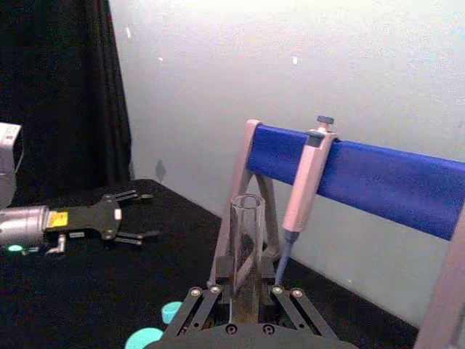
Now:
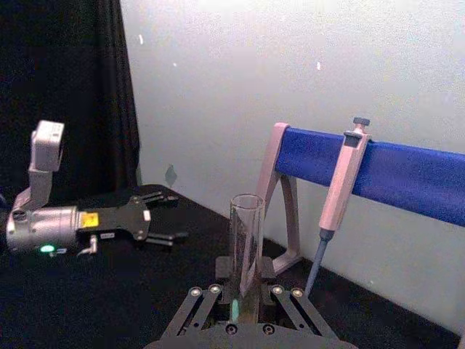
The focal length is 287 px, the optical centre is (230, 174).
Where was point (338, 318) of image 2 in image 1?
hidden
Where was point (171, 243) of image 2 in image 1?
[140, 242]
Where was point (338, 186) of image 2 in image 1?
[302, 186]
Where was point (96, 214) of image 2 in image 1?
[66, 214]
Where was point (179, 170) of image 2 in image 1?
[167, 165]
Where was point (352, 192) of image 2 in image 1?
[317, 192]
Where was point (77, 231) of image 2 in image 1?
[45, 231]
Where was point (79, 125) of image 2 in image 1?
[67, 121]
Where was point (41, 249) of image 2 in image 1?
[9, 249]
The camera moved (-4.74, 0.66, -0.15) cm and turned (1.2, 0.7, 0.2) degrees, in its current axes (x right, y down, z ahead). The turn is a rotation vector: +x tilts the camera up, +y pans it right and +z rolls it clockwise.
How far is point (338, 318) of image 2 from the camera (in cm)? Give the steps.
Match in image 1: hidden, so can't triangulate
Depth by eye ≈ 42.1 cm
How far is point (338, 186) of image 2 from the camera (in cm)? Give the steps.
Match in image 1: (302, 186)
Lens distortion: small
With the camera's turn undone = (302, 186) rotated by (-1.2, -0.7, -0.2) degrees = (298, 192)
Shift in x = 298 - 338 = -40 px
Pixels from centre = 298 - 230 = 68 px
Depth = (focal length × move right - pixels from centre × move ahead) / shift = (287 × (-4.74) - 68 × (-0.15)) / (-40) = (-1360.38 - (-10.2)) / (-40) = -1350.18 / (-40) = 33.8 cm
